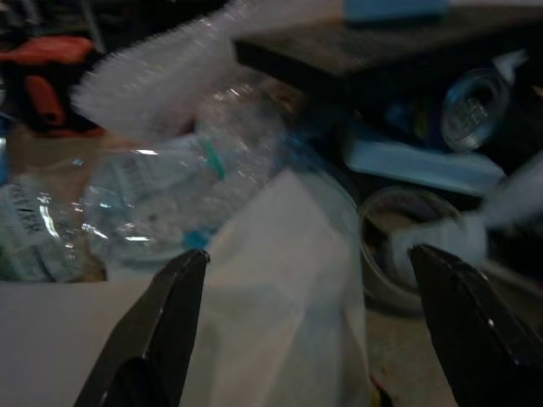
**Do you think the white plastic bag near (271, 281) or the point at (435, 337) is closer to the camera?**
point at (435, 337)

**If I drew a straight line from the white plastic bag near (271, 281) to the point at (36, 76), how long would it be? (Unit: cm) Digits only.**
36.0

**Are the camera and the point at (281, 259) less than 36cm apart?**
Yes.

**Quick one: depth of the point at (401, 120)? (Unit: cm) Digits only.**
24.0

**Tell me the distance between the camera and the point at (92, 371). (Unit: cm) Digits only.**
6.2

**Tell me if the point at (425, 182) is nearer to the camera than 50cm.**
Yes.

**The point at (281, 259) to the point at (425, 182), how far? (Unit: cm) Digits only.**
13.9

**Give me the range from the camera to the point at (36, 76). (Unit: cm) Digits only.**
35.4

